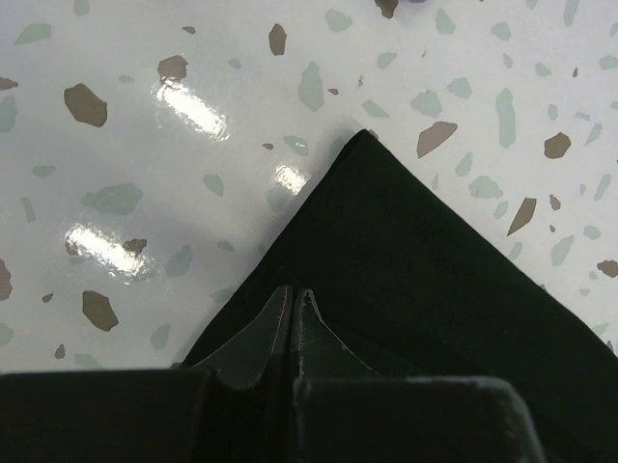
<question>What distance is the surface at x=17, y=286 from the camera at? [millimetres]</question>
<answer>Close to 164 mm.</answer>
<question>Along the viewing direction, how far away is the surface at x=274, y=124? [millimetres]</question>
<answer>Maybe 179 mm.</answer>
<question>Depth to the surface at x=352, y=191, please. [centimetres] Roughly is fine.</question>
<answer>Its depth is about 19 cm.</answer>
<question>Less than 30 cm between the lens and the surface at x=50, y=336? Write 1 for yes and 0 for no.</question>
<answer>1</answer>
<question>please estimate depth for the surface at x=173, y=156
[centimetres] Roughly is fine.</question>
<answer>Looks like 17 cm.</answer>
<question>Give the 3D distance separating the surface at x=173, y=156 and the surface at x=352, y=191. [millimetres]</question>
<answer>87 mm</answer>
